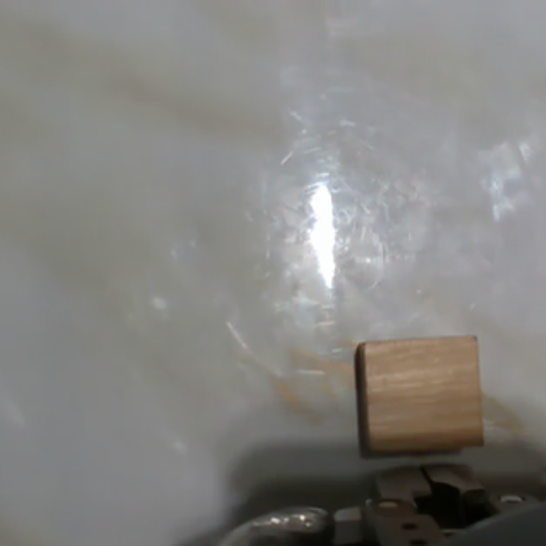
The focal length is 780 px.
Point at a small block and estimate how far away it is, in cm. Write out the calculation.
Location: (418, 394)
Endpoints: (357, 400), (481, 393)
Size in pixels = √((481 - 357)² + (400 - 393)²) = 124 px
Physical size ≈ 3.3 cm
Distance = focal length × physical size / size in pixels = 780 × 3.3 / 124 = 20.8 cm
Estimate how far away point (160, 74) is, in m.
0.239
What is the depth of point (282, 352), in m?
0.235
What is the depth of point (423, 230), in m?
0.236
